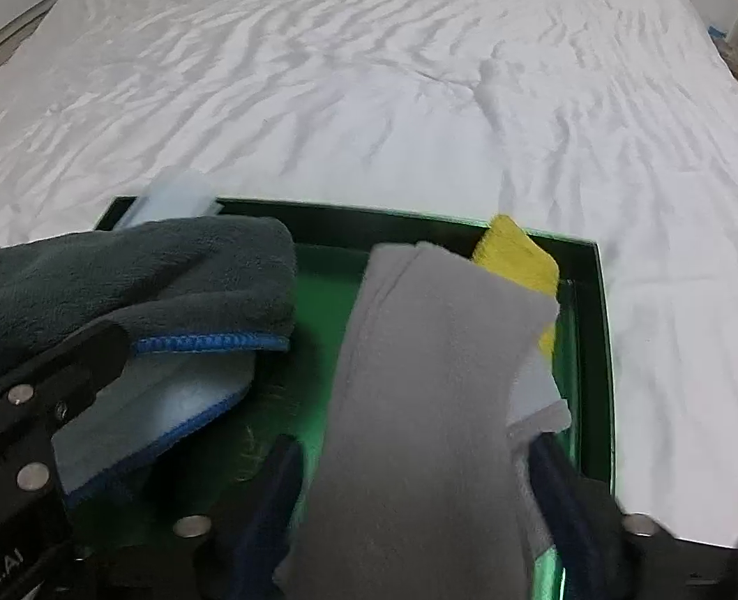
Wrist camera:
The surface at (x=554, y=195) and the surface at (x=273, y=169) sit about 6.2 in from each other.
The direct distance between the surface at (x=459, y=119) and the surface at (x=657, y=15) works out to 19.8 in.
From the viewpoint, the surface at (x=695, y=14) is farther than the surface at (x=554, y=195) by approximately 8.9 in.
